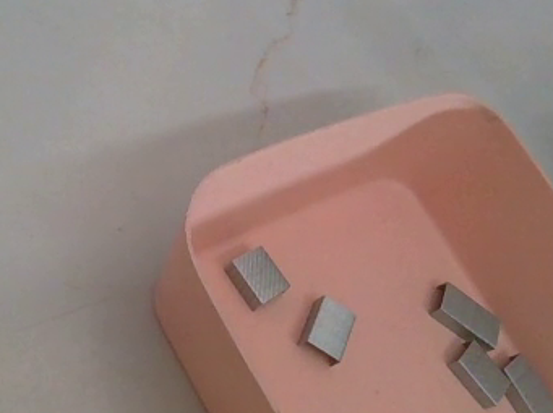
1. I'm trying to figure out if the pink tray at pixel column 211, row 339 or the staples at pixel column 479, row 371 is closer to the camera. Which?
The pink tray.
2. what depth is the point at column 266, row 274 at
(in centimetres) Round it.
19 cm.
3. is the point at column 227, row 2 further away than 40 cm from cam
Write 1 for yes and 0 for no.
0
4. For the point at column 323, row 57 and the point at column 501, row 41, whose distance to the camera is larger?
The point at column 501, row 41.
5. Determine the distance from the pink tray at pixel column 211, row 339 to the point at column 227, row 2. (in centimetres) Round it.
15 cm.
6. Tell me the distance between the camera and the point at column 240, row 97. (in centimetres) Round it.
23 cm.
